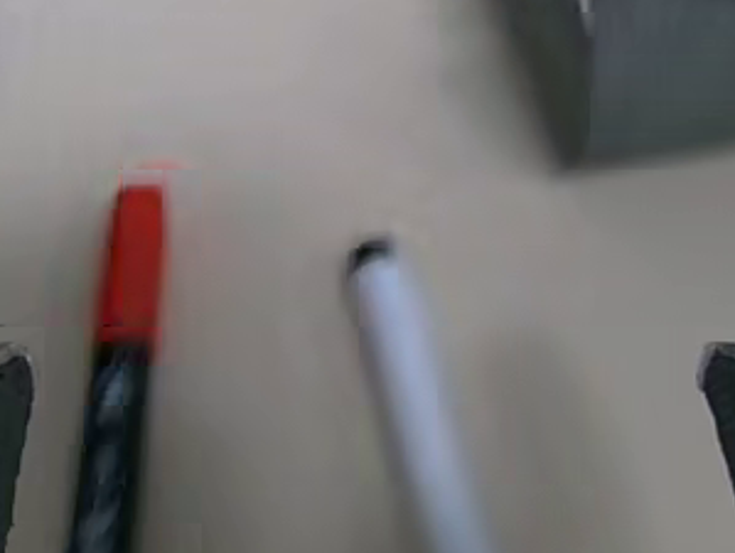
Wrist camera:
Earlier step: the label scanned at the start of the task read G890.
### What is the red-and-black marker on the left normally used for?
It is normally used for writing or drawing.

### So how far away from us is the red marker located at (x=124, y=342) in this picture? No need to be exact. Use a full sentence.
The camera sees the red marker located at (x=124, y=342) at a depth of 15 cm.

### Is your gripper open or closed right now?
Open

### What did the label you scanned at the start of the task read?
G890

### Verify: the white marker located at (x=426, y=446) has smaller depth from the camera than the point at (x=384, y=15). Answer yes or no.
yes

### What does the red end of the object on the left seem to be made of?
Plastic

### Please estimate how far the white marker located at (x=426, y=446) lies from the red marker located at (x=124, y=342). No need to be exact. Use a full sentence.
A straight line from the white marker located at (x=426, y=446) to the red marker located at (x=124, y=342) would be 5 cm long.

